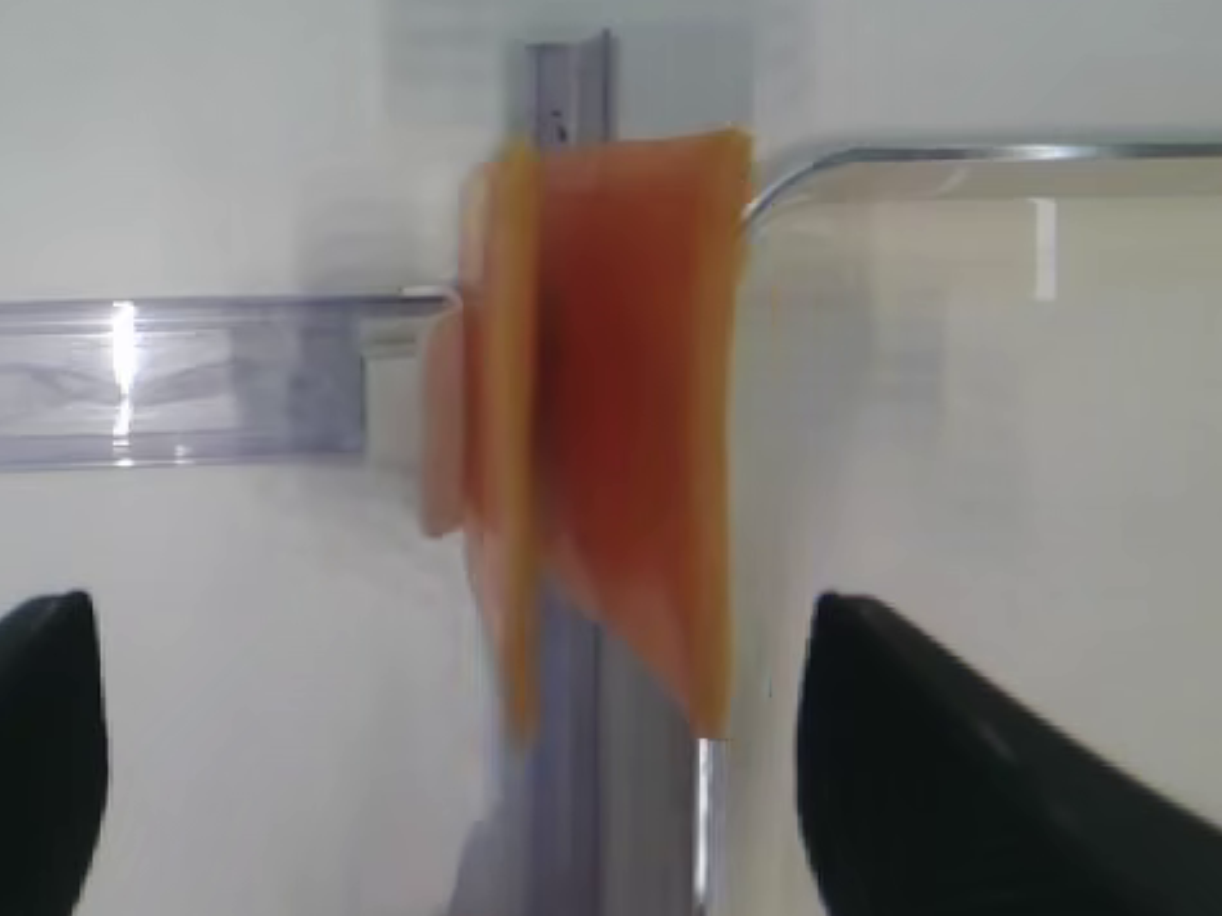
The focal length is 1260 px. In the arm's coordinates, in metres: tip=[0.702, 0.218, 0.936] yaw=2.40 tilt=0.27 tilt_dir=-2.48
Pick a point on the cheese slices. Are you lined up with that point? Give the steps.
Cheese slices: at (611, 410)
Spot straight below the gripper: (421, 464)
Error right in the image ~ 0.030 m
Error up in the image ~ 0.010 m
Image right, in the arm's axes = (cos(yaw), sin(yaw)) = (cos(2.40), sin(2.40)) = (-0.737, 0.675)
Image up, in the arm's axes = (-sin(yaw), cos(yaw)) = (-0.675, -0.737)
Move = error right * image right + error up * image up = 0.030 * (-0.737, 0.675) + 0.010 * (-0.675, -0.737) = (-0.029, 0.013) m
Target = tip + move = (0.702, 0.218) + (-0.029, 0.013) = (0.673, 0.231) m
Distance to move = sqrt((-0.029)**2 + 0.013**2) = 0.032 m
Lined up (within 0.02 m)? 0.032 >= 0.02, so no
